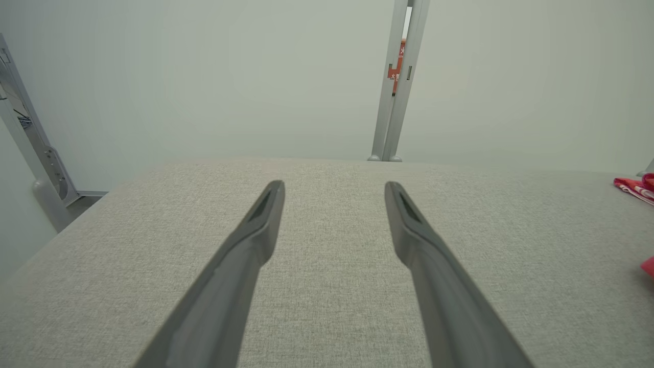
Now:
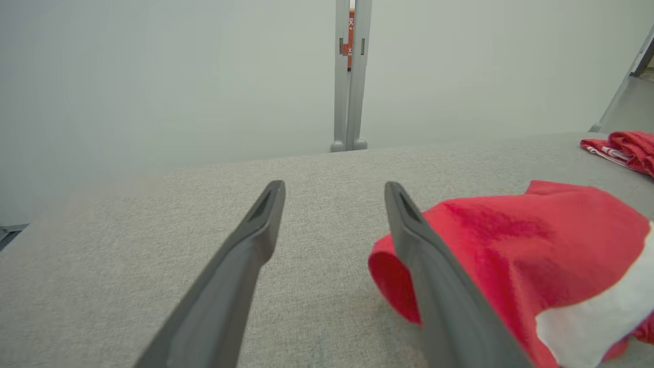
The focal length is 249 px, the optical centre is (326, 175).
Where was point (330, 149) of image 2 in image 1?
[366, 160]
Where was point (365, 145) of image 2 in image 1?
[399, 161]
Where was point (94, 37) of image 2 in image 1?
[185, 44]
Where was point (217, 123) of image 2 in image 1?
[271, 126]
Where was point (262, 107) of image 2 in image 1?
[311, 117]
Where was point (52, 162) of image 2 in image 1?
[129, 141]
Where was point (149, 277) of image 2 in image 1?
[224, 227]
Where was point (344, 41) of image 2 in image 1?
[393, 66]
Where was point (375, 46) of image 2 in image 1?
[421, 74]
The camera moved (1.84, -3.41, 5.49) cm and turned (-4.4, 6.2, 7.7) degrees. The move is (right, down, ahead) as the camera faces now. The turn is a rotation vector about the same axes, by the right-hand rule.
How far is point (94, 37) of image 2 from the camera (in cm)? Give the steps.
In image 1: (185, 44)
Lens distortion: too large to triangulate
Estimated depth: about 47.0 cm
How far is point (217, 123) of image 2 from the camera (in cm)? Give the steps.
In image 1: (271, 126)
Lens distortion: small
Corrected for the turn = (271, 126) rotated by (4.4, -6.2, -7.7) degrees = (233, 114)
Shift in x = 233 - 217 = 16 px
Pixels from centre = 233 - 326 = -93 px
Depth = (focal length * move right - pixels from centre * move ahead) / shift = (249 * 1.84 - (-93) * 5.49) / 16 = (458.16 - (-510.57)) / 16 = 968.73 / 16 = 60.5 cm
